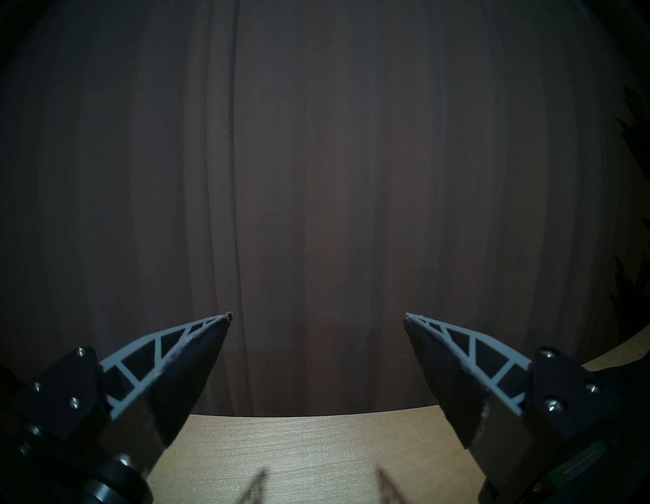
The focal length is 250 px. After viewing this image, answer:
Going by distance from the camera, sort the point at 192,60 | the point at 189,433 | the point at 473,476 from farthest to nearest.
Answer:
the point at 192,60
the point at 189,433
the point at 473,476

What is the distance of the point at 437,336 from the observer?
82mm

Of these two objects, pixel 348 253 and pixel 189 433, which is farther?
pixel 348 253

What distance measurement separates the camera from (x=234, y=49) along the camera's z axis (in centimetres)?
62.8

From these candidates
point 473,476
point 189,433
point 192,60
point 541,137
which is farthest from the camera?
point 541,137

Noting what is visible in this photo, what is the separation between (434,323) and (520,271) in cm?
96.2

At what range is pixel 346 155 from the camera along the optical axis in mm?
708

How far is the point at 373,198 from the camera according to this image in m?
0.737

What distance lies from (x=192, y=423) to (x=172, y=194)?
0.653 metres

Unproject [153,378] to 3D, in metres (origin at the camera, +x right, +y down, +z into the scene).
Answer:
(-0.046, 0.035, 0.061)

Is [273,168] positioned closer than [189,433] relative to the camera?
No

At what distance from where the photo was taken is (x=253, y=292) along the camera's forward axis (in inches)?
30.13

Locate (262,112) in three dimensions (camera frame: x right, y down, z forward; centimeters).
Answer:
(-16.5, -39.2, 67.0)

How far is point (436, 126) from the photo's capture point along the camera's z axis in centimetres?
69.4

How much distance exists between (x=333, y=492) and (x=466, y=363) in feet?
0.613

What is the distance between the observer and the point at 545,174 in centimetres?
72.0

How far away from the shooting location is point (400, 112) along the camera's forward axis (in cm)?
68.6

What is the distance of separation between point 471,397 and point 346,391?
0.936 m

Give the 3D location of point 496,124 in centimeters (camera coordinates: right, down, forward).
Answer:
(55.4, -39.8, 68.8)

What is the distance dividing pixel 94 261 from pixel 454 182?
1.183 metres

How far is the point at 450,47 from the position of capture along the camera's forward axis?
642 millimetres

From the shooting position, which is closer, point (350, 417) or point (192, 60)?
point (350, 417)

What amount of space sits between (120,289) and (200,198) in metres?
0.417
